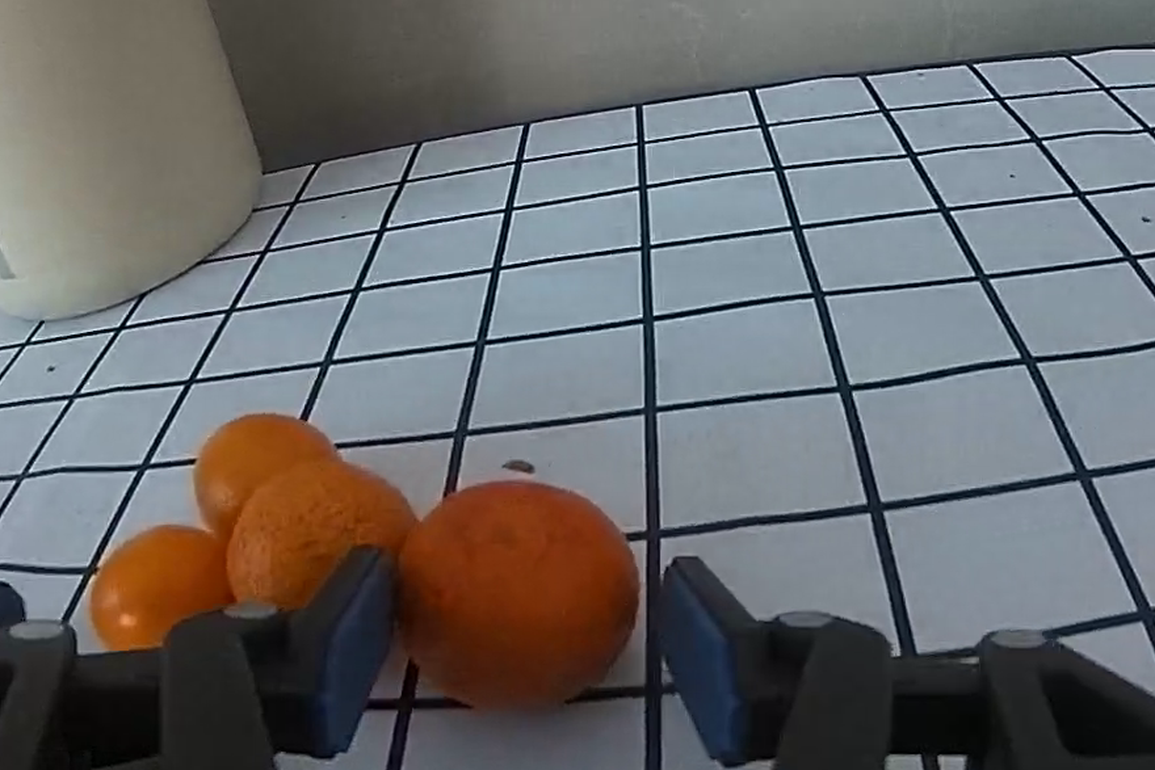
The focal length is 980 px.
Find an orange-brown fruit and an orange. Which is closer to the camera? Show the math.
Orange-brown fruit: pixel (303, 517), depth ≈ 16.8 cm
Orange: pixel (516, 605), depth ≈ 13.9 cm
Compare the depths: 13.9 < 16.8
Closer to the camera: orange
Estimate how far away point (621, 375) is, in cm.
24.7
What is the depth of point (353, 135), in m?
0.446
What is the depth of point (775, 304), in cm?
25.7
